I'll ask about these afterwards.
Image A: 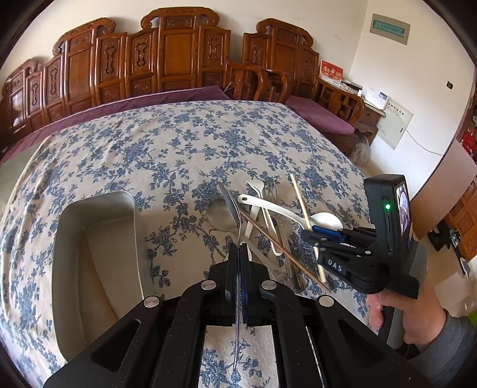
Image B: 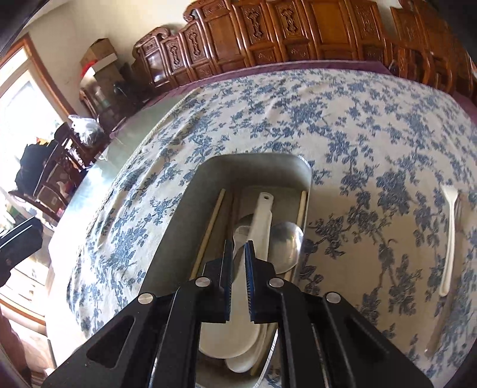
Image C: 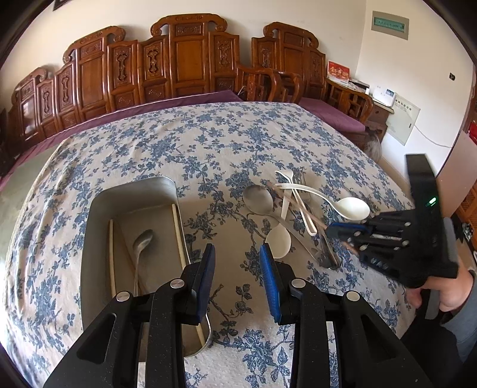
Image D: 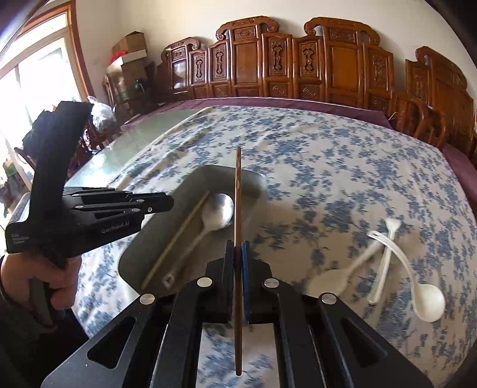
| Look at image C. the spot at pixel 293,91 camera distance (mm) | 756 |
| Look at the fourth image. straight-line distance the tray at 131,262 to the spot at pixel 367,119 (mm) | 1120 |
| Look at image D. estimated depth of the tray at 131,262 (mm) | 194 |
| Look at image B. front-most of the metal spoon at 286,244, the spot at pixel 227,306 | spot at pixel 227,306 |
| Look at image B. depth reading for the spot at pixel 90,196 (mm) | 432 |
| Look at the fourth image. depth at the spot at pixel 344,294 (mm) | 165 |
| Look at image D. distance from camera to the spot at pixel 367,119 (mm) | 735 |
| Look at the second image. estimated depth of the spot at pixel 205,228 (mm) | 212 |
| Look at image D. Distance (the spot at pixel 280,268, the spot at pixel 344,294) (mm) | 86 |
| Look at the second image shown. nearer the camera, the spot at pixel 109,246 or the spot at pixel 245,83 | spot at pixel 109,246 |
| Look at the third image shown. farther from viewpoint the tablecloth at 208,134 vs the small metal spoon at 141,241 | tablecloth |
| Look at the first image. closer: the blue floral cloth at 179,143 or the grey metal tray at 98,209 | grey metal tray |
